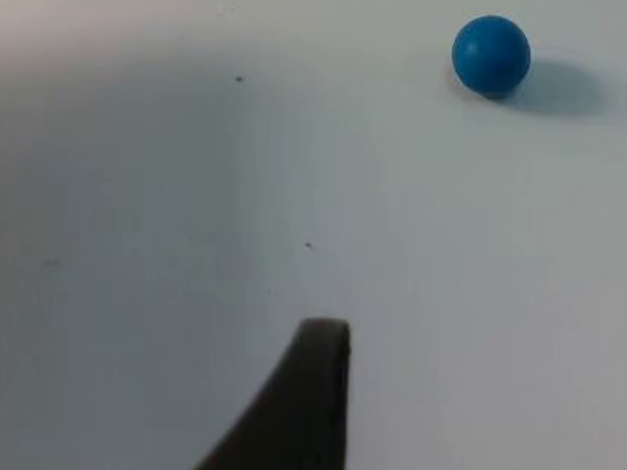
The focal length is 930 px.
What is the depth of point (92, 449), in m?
0.383
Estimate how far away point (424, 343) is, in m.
0.413
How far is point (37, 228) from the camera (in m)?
0.449
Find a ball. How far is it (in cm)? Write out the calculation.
Pixel: (492, 54)
Edge pixels: (469, 88), (513, 23)
Span in the image = √((513 − 469)² + (88 − 23)²) = 78 px
Real span ≈ 4.1 cm
Distance = focal length × real span ÷ span in the image = 930 × 4.1 ÷ 78 = 48.9 cm
